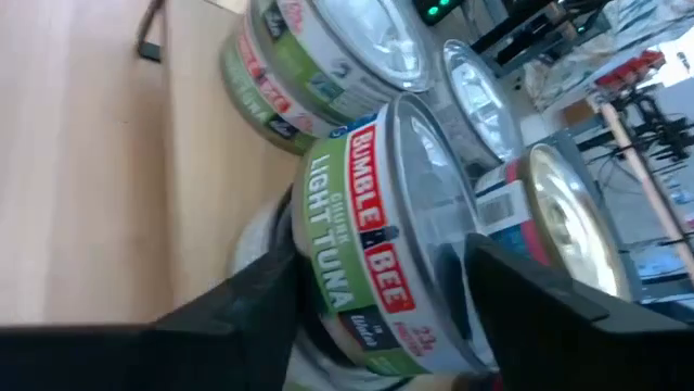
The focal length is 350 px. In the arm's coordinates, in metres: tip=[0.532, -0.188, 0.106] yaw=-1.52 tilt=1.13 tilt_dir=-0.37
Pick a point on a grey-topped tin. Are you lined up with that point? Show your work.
Grey-topped tin: pixel (369, 250)
Where the gripper would land if lowered vertically: (380, 256)
Offset right in the image ≈ -0.021 m
Offset up in the image ≈ -0.010 m
Image right, in the arm's axes = (cos(yaw), sin(yaw)) = (cos(-1.52), sin(-1.52)) = (0.051, -0.999)
Image up, in the arm's axes = (-sin(yaw), cos(yaw)) = (0.999, 0.051)
Move = offset right * image right + offset up * image up = -0.021 * (0.051, -0.999) + (-0.010) * (0.999, 0.051) = (-0.011, 0.020) m
Goal = tip + move = (0.532, -0.188) + (-0.011, 0.020) = (0.521, -0.168) m
Distance to move = sqrt((-0.011)^2 + 0.020^2) = 0.023 m
Lined up (within 0.02 m)? 0.023 >= 0.02, so no
